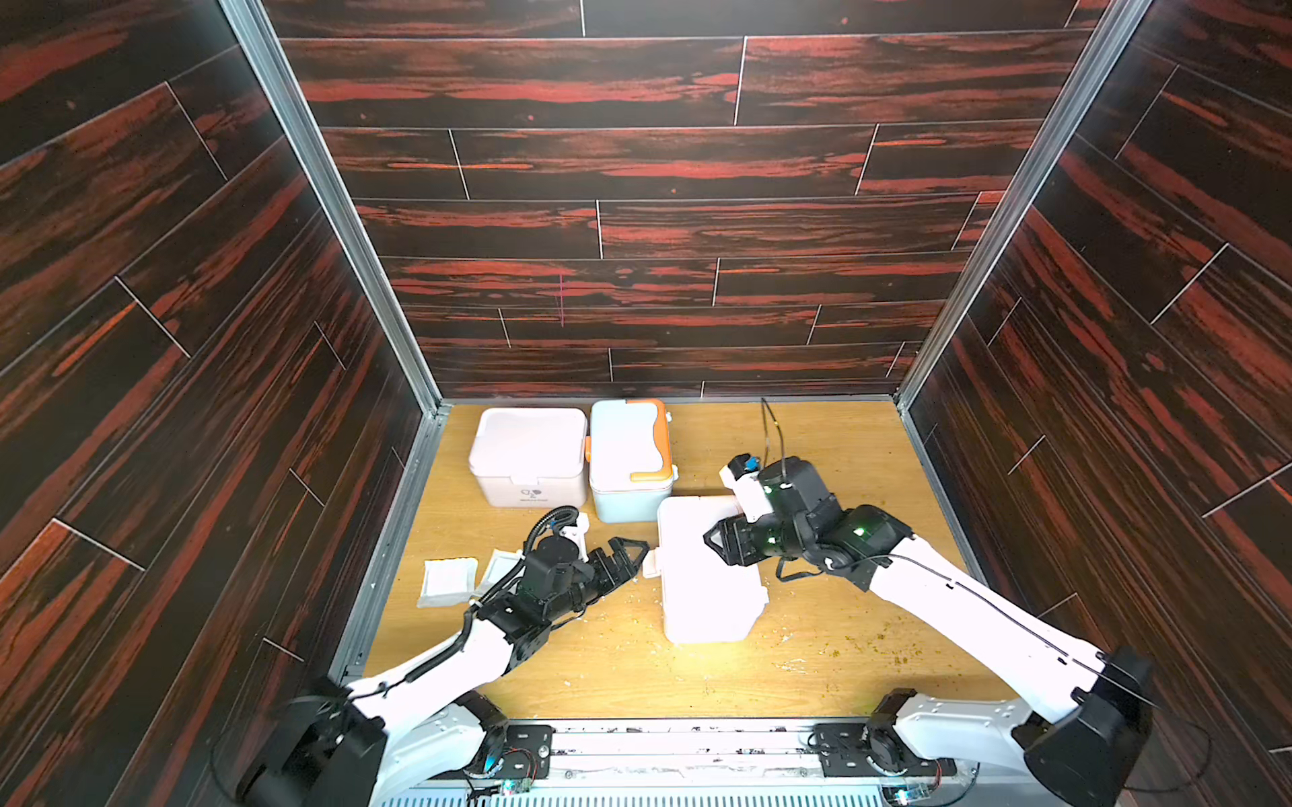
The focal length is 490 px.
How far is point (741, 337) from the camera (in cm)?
109.3
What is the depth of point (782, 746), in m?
0.78
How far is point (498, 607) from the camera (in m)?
0.64
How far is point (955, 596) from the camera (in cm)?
46.9
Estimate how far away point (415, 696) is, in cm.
47.6
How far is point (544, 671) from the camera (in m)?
0.84
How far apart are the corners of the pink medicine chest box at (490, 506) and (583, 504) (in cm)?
19.1
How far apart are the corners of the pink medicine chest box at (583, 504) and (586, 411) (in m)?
0.19
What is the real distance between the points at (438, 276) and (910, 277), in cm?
94.5
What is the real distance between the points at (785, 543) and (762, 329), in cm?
60.6
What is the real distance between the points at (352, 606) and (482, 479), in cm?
34.9
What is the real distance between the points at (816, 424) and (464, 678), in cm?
93.5
